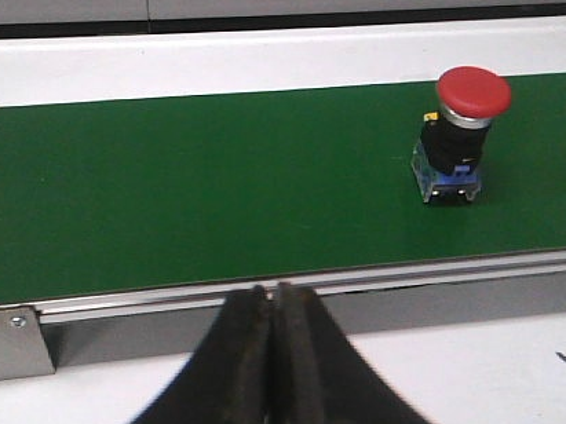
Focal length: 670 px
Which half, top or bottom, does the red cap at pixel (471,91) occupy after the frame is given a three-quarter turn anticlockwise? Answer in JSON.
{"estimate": "bottom"}

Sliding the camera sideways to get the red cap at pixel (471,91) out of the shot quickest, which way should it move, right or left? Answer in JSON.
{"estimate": "left"}

